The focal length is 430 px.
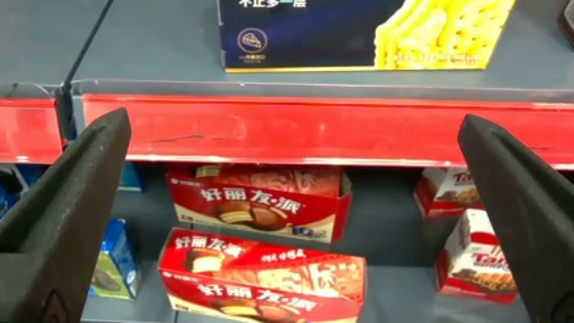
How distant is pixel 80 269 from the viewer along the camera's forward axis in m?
0.088

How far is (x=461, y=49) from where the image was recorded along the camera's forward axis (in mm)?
256

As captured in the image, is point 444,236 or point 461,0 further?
point 444,236

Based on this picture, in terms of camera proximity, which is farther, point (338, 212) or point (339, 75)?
point (338, 212)

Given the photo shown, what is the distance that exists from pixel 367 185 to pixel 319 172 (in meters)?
0.154

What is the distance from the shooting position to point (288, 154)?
0.894ft

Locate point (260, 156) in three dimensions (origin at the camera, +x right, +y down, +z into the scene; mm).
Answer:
(-17, -3, 273)

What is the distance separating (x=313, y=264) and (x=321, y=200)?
0.334ft

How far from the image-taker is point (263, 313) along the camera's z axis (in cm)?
55.2

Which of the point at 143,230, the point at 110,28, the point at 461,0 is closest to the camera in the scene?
the point at 461,0

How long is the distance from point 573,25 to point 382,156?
15.6 cm

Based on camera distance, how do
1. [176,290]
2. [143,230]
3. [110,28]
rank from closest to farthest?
[110,28] < [176,290] < [143,230]

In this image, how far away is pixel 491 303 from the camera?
61.5 centimetres

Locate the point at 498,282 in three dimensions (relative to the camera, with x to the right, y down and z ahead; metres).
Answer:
(0.275, 0.158, 0.581)

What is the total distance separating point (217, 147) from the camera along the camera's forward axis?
269 mm

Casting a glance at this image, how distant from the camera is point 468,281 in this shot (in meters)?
0.591

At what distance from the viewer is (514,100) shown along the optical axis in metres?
0.260

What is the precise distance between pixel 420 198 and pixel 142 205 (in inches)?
17.62

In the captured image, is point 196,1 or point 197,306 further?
point 197,306

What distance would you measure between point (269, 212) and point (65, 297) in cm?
54.8

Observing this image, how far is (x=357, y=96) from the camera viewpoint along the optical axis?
25.8 cm

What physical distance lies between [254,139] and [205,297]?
0.346 metres

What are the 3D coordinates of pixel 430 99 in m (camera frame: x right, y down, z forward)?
(0.085, -0.037, 0.259)
